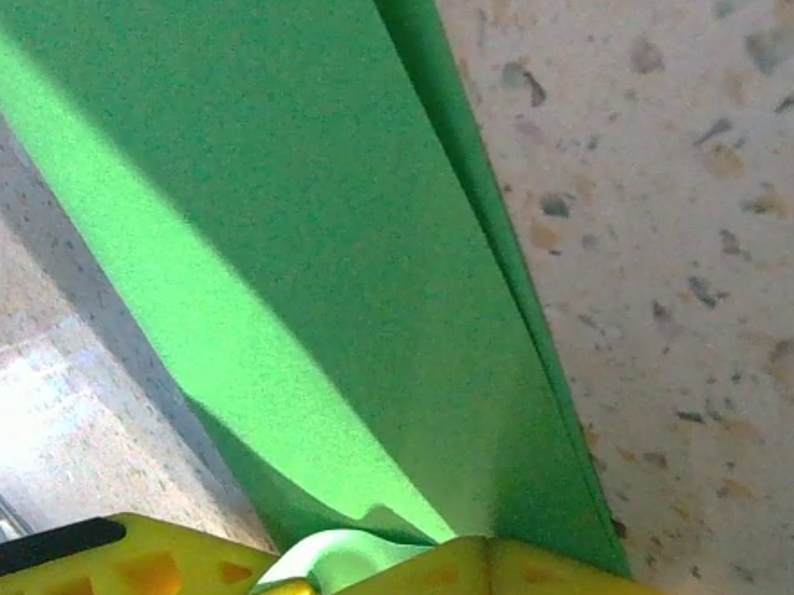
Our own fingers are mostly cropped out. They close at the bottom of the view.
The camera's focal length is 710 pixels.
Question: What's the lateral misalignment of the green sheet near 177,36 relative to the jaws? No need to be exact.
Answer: Left: 0.04 m

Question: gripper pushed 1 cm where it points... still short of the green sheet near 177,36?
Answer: Yes

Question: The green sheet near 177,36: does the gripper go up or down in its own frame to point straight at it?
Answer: Up

